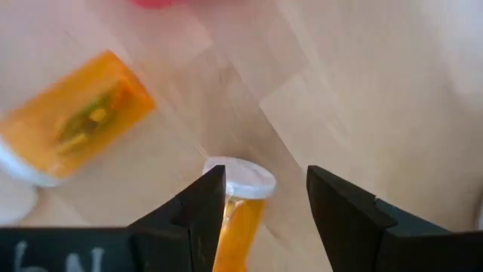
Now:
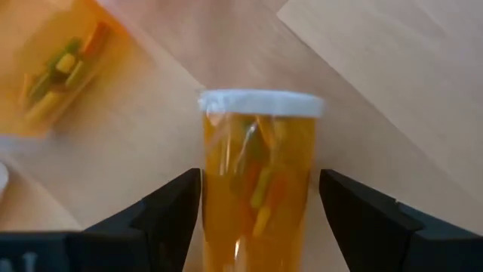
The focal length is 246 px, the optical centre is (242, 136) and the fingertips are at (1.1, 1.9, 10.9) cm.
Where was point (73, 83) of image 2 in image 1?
[100, 129]
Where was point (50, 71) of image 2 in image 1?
[84, 119]
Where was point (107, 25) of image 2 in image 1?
[134, 89]
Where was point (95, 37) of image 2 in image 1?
[122, 96]
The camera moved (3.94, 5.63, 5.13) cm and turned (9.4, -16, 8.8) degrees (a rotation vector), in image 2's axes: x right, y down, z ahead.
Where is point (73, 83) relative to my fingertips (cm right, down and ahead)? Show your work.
In image 1: (100, 129)
Lens distortion: small
Corrected for the turn = (100, 129) rotated by (-9.4, 16, -8.8) degrees = (183, 183)
Shift in x = 183 - 73 = 110 px
Pixels from centre = 183 - 242 = -59 px
Depth = (focal length * move right - pixels from centre * move ahead) / shift = (246 * 3.94 - (-59) * 5.13) / 110 = (969.24 - (-302.67)) / 110 = 1271.91 / 110 = 11.6 cm
Right of the camera = (x - centre x) * depth / focal length = (73 - 242) * 11.6 / 246 = -8.0 cm
Down from the camera = (y - centre y) * depth / focal length = (83 - 136) * 11.6 / 246 = -2.5 cm
From the fingertips = (right, down, depth) - fingertips = (-8.0, -2.5, 11.6) - (1.1, 1.9, 10.9) = (-9.1, -4.4, 0.7) cm
If I closed now, would that point be between the fingertips? no
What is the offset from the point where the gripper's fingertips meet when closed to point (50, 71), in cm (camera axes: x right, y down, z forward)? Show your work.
In image 1: (84, 119)
Lens distortion: small
Corrected for the turn = (84, 119) rotated by (-9.4, 16, -8.8) degrees = (169, 176)
Shift in x = 169 - 50 = 119 px
Pixels from centre = 169 - 242 = -73 px
Depth = (focal length * move right - pixels from centre * move ahead) / shift = (246 * 3.94 - (-73) * 5.13) / 119 = (969.24 - (-374.49)) / 119 = 1343.73 / 119 = 11.3 cm
Right of the camera = (x - centre x) * depth / focal length = (50 - 242) * 11.3 / 246 = -8.8 cm
Down from the camera = (y - centre y) * depth / focal length = (71 - 136) * 11.3 / 246 = -3.0 cm
From the fingertips = (right, down, depth) - fingertips = (-8.8, -3.0, 11.3) - (1.1, 1.9, 10.9) = (-9.9, -4.9, 0.4) cm
If I closed now, would that point be between the fingertips? no
